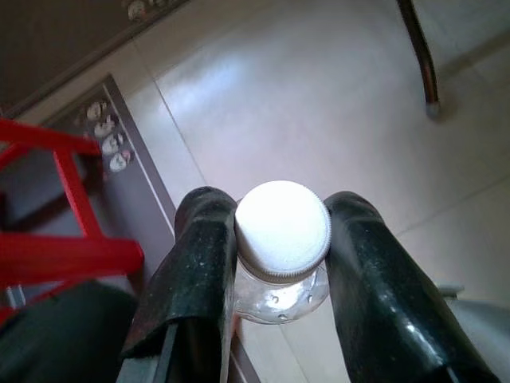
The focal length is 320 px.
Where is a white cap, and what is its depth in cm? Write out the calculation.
Position in the image: (282, 219)
Opposite edges: (282, 180), (282, 282)
Size in pixels = 282 - 180 = 102 px
True size: about 2.8 cm
Depth = focal length * true size / size in pixels = 320 * 2.8 / 102 = 8.8 cm
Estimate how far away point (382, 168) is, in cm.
65.2
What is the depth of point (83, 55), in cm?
86.8
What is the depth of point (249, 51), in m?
0.770
